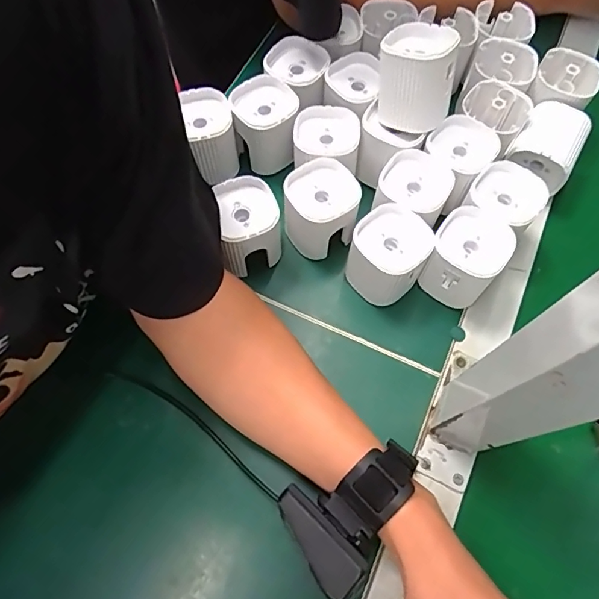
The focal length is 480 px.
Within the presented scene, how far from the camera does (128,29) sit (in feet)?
0.683

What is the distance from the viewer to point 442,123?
402mm

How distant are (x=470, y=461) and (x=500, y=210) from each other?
7.74 inches

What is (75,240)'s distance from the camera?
25.2 centimetres

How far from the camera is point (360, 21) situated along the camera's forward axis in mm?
454

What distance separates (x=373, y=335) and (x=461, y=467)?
117 mm

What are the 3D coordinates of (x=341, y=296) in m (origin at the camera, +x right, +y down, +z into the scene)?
(0.036, -0.002, 0.410)

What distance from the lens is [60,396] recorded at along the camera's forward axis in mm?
379

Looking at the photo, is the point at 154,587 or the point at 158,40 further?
the point at 154,587

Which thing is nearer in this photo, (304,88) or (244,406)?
(244,406)

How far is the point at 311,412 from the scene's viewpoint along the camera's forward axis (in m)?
0.311

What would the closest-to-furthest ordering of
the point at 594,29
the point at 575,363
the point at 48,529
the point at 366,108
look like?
1. the point at 575,363
2. the point at 48,529
3. the point at 366,108
4. the point at 594,29

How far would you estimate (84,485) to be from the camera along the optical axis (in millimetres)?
371

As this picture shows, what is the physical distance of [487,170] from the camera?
1.286 feet

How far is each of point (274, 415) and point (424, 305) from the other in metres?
0.168

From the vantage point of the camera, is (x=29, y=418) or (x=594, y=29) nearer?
(x=29, y=418)

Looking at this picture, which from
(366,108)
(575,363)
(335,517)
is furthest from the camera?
(366,108)

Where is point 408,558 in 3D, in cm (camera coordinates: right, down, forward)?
(6.2, 14.8, 27.6)

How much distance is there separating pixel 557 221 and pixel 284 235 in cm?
26.4

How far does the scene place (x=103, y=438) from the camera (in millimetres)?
380

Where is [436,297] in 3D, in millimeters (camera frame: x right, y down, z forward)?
(117, -1, 408)

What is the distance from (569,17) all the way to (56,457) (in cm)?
70.6

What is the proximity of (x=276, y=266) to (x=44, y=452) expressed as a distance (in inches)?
9.19
